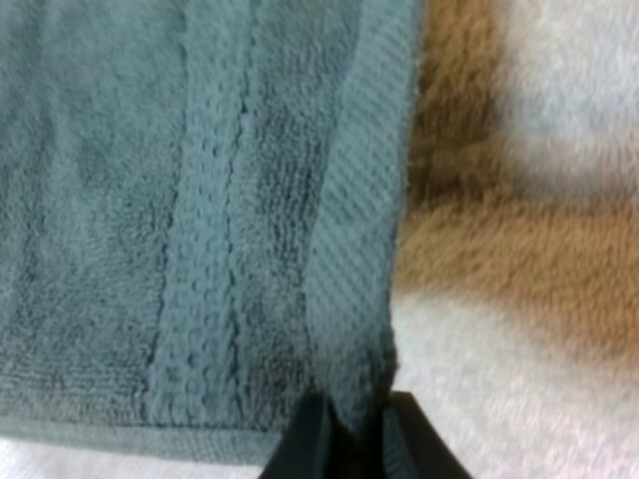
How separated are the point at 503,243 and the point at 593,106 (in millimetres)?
44

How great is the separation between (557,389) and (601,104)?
8.3cm

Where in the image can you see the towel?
(350,299)

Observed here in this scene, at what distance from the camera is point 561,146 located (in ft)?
0.54

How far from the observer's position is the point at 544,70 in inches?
6.38

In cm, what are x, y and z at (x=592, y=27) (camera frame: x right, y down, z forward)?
(6.8, -5.6, 15.6)

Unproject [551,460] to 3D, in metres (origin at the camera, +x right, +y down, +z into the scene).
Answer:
(0.069, 0.065, 0.188)

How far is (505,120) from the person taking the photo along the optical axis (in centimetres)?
16.9

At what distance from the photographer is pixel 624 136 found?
0.16m

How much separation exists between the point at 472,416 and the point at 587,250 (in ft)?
0.22

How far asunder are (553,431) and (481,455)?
25mm

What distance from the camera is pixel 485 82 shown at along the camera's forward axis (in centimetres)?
16.8

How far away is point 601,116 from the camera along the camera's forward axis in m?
0.16

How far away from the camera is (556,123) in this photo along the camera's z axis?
0.16 metres

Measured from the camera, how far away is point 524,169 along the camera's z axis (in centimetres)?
17.0
